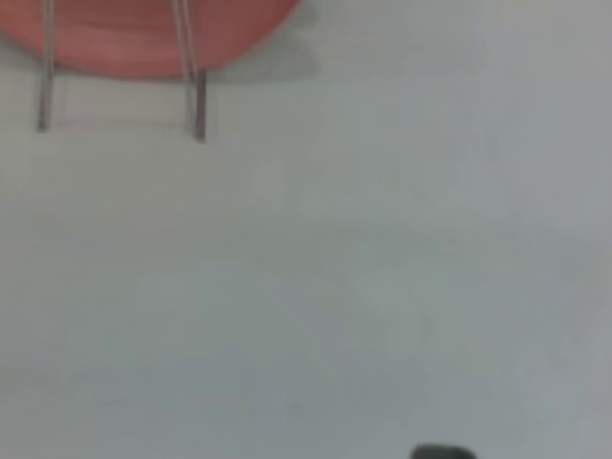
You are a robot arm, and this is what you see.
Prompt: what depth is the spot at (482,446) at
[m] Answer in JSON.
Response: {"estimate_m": 0.461}

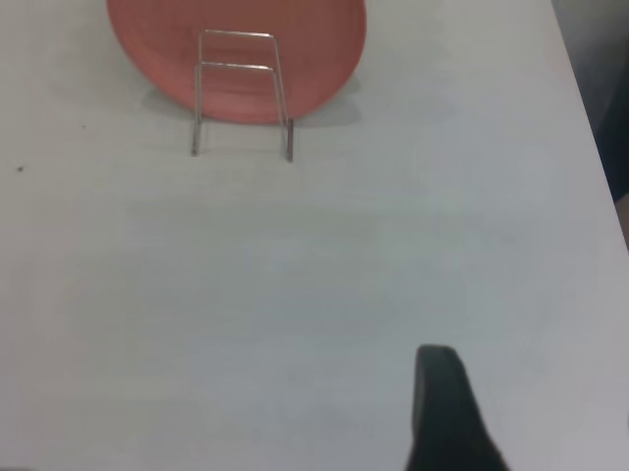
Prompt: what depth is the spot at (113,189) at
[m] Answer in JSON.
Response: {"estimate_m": 0.515}

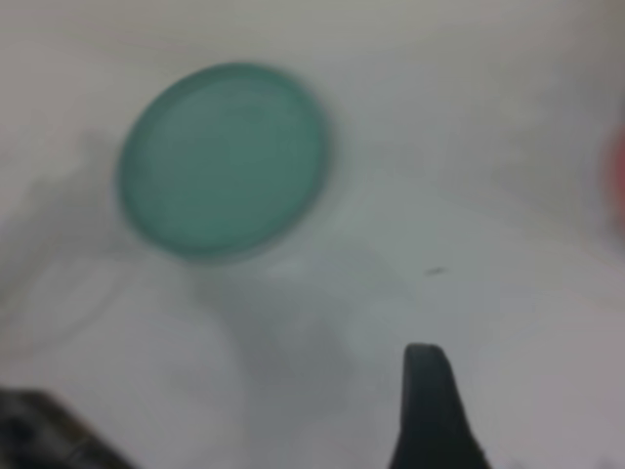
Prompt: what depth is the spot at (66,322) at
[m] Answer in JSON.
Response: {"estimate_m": 0.534}

